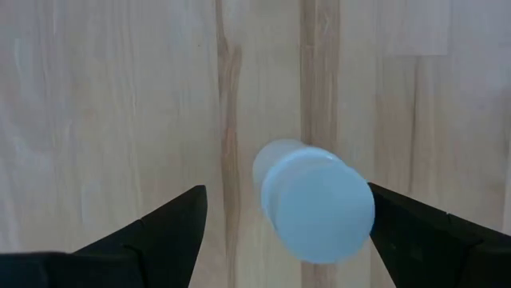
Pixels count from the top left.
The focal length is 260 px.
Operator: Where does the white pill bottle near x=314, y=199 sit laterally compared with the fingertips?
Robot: Right 0.009 metres
